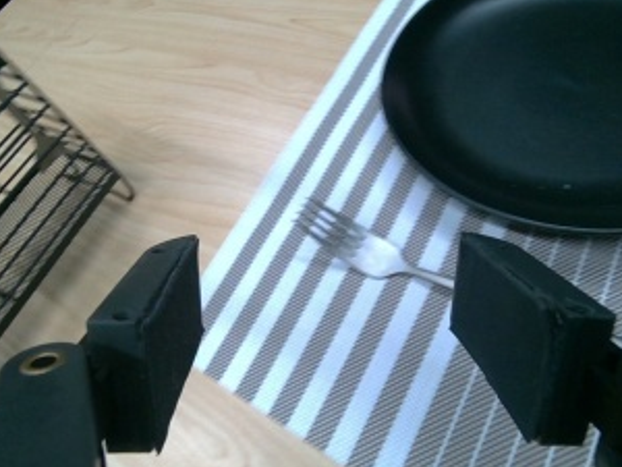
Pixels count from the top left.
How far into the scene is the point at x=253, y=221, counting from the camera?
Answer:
about 28.7 cm
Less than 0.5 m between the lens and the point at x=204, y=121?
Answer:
yes
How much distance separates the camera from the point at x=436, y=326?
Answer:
about 22.7 cm
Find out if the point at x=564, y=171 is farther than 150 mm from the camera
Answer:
yes
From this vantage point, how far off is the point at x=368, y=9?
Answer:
about 35.7 cm
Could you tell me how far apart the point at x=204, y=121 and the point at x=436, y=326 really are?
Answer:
about 22.9 cm
